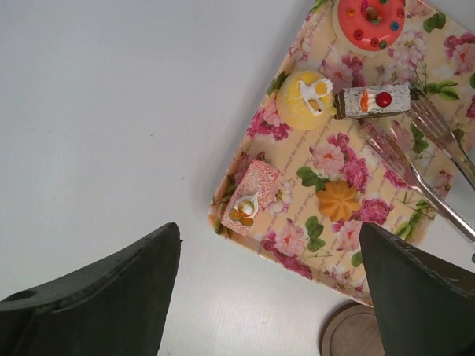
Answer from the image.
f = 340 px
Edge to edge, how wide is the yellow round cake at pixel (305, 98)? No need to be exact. That'd be about 5 cm.
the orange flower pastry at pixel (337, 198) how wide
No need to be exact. Best guess: 4 cm.
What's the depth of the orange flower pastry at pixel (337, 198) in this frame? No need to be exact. 34 cm or so.
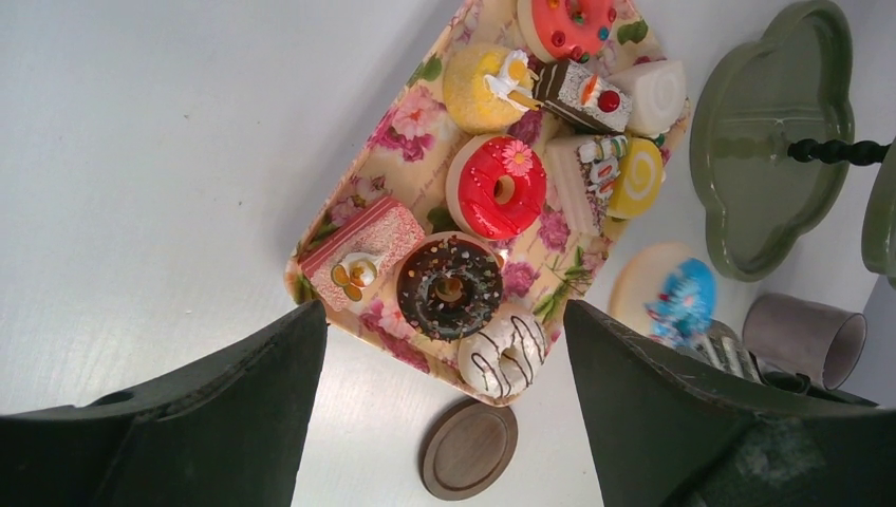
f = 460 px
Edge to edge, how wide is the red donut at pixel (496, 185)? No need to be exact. That'd be about 6 cm.
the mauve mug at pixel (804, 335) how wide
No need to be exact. Best guess: 8 cm.
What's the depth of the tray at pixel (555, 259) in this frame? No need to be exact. 36 cm or so.
